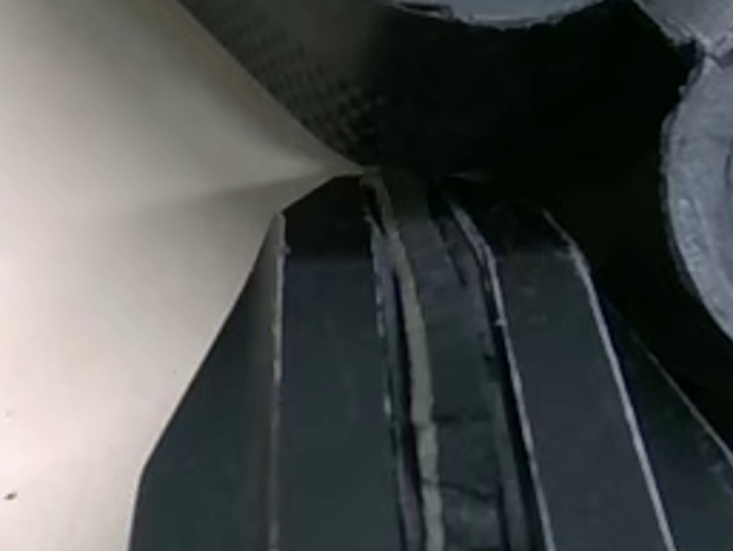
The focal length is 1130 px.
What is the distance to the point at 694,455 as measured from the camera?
0.06 metres

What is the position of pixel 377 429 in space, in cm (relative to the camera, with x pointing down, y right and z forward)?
(0.8, 0.1, 6.1)

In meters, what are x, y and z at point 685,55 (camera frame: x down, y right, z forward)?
(-0.015, 0.021, 0.073)

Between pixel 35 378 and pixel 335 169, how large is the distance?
0.104 ft

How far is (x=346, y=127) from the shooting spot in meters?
0.09

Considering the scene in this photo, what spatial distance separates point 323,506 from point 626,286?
1.05 inches

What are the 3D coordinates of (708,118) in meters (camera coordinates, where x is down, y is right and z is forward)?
(-0.010, 0.022, 0.071)

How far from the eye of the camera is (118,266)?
0.332ft

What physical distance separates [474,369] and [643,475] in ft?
0.04

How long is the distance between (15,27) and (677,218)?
2.86 inches

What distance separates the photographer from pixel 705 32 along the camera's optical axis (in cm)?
7.4

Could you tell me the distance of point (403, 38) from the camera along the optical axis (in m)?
0.07

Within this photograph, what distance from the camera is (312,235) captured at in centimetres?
7.5

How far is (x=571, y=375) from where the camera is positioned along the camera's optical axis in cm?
6.4

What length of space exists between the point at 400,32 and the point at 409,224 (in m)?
0.01

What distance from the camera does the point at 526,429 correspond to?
0.06 metres

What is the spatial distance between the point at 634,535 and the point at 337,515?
1.5 centimetres

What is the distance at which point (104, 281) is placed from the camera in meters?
0.10
